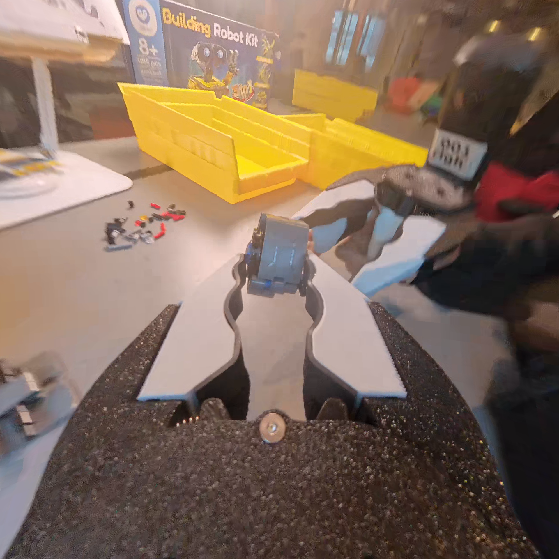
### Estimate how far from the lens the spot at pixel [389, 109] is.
~272.6 centimeters

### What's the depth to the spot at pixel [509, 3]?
~340.0 centimeters

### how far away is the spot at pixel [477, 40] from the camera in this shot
~14.1 centimeters

